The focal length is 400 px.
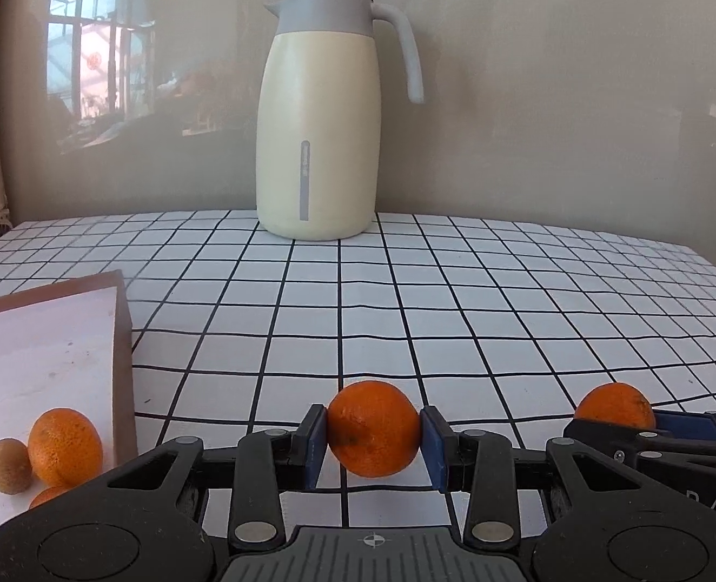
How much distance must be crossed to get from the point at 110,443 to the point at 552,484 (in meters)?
0.197

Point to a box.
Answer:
(124, 366)

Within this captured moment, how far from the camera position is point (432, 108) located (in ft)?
1.566

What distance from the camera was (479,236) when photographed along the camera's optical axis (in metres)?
0.457

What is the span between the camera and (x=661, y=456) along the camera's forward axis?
86 mm

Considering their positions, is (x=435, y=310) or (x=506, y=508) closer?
(x=506, y=508)

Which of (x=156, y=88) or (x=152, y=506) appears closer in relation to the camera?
(x=152, y=506)

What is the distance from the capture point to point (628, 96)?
0.456m

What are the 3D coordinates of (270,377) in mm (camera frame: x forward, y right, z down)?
(228, -51, 50)

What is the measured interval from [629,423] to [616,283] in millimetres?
299

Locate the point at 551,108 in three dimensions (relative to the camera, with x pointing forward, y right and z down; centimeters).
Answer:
(47.3, 26.2, -25.7)

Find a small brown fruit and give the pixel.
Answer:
[8,465]

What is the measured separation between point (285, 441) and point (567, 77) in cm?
57.6

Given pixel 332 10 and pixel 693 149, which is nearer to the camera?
pixel 332 10

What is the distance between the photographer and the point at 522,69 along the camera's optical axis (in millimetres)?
450

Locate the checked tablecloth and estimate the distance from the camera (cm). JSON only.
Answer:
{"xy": [483, 312], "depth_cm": 30.5}

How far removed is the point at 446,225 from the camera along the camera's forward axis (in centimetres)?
48.1

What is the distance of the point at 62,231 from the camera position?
43.3 centimetres

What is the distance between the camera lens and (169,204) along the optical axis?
20.46 inches

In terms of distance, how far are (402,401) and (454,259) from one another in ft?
0.890
